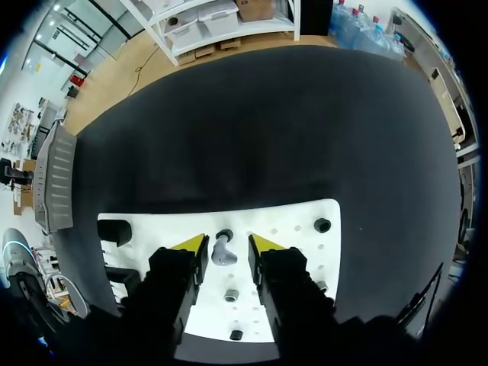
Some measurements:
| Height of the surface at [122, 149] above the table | 0 millimetres |
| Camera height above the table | 139 millimetres |
